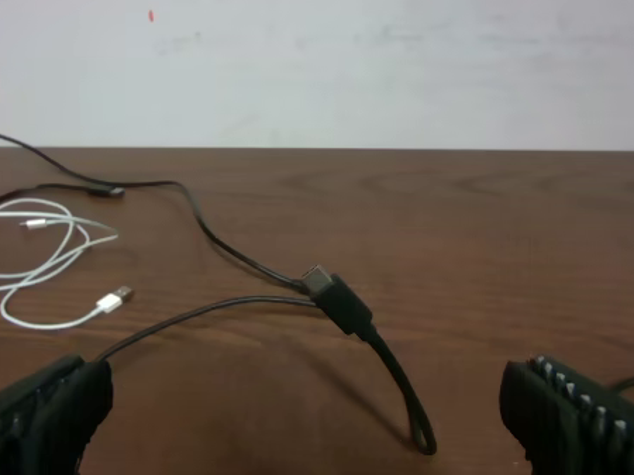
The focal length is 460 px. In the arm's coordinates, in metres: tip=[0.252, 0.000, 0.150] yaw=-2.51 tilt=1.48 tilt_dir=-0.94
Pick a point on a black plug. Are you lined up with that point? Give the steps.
Black plug: pixel (334, 302)
Going straight down, the gripper lands: below the picture
Gap right in the picture ≈ 0.008 m
Gap up in the picture ≈ 0.052 m
Picture right, in the arm's axes = (cos(yaw), sin(yaw)) = (cos(-2.51), sin(-2.51)) = (-0.807, -0.590)
Picture up, in the arm's axes = (-sin(yaw), cos(yaw)) = (0.590, -0.807)
Move = gap right × picture right + gap up × picture up = 0.008 × (-0.807, -0.590) + 0.052 × (0.590, -0.807) = (0.024, -0.047) m
Goal = tip + move = (0.252, 0.000) + (0.024, -0.047) = (0.276, -0.047) m
Distance to move = √(0.024² + (-0.047)²) = 0.053 m
Lined up (within 0.02 m)? 0.053 ≥ 0.02, so no
